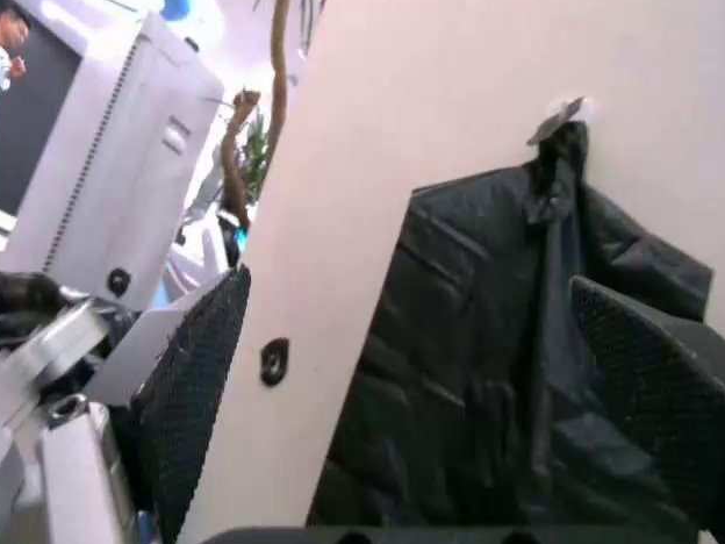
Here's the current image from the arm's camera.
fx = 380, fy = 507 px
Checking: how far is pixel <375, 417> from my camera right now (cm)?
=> 43.5 cm.
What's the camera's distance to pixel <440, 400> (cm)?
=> 42.8 cm.
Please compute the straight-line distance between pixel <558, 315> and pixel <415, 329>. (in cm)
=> 14.7 cm.
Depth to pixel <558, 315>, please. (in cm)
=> 38.0 cm.
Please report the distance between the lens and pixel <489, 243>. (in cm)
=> 42.4 cm.
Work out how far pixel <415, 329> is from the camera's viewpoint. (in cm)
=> 43.0 cm.
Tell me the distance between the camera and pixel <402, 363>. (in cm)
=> 43.3 cm.
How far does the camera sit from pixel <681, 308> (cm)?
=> 31.9 cm.
